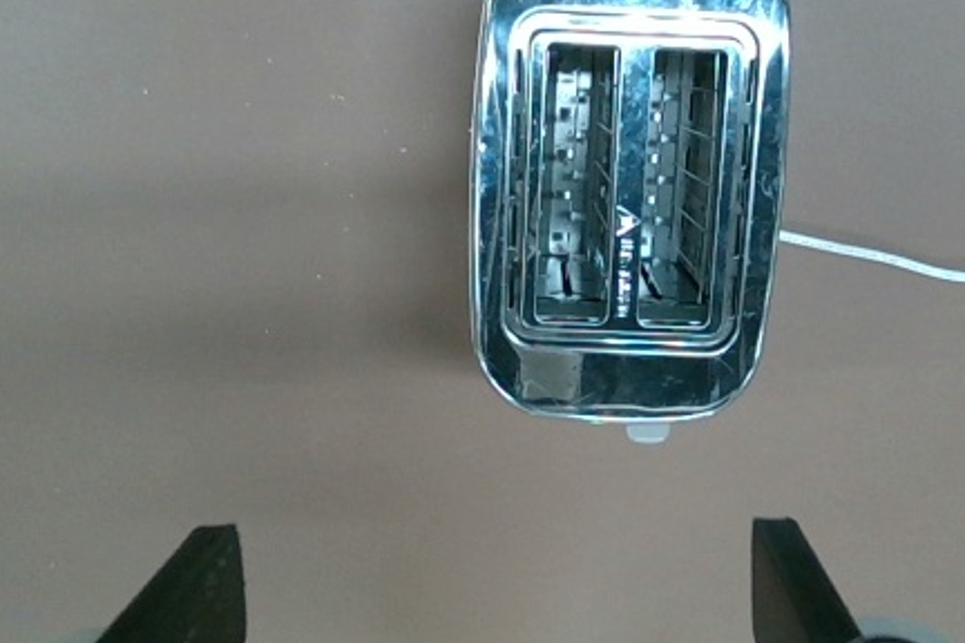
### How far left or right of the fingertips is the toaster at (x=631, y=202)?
2.0 in to the right.

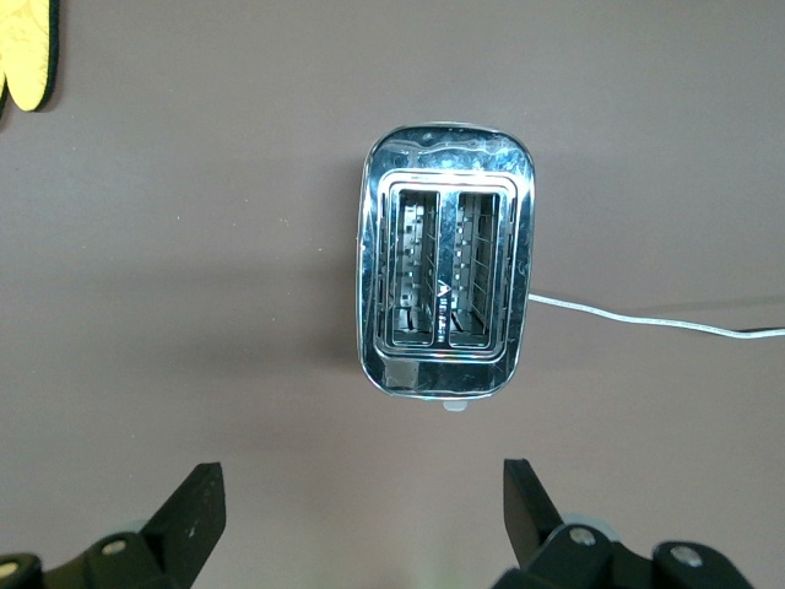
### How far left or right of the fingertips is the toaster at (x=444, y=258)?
2.2 in to the right.

